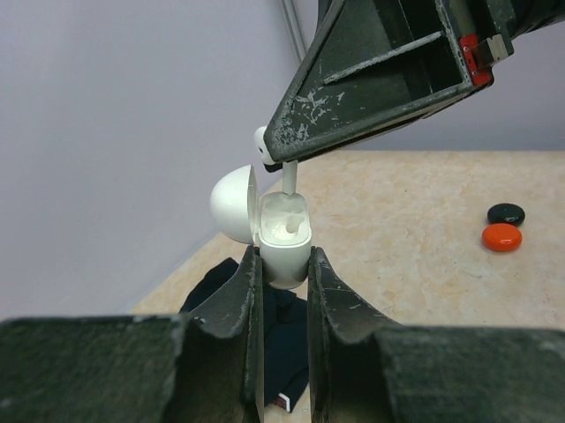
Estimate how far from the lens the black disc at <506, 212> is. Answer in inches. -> Close to 20.2 in.
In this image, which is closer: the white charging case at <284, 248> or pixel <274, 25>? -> Pretty sure it's the white charging case at <284, 248>.
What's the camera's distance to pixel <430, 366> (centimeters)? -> Maybe 3.1 cm.
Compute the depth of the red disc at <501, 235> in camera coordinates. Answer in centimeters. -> Estimated at 47.8 cm.
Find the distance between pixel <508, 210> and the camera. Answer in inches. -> 20.2 in or so.
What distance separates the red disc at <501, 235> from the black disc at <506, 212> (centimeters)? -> Roughly 5.6 cm in a straight line.
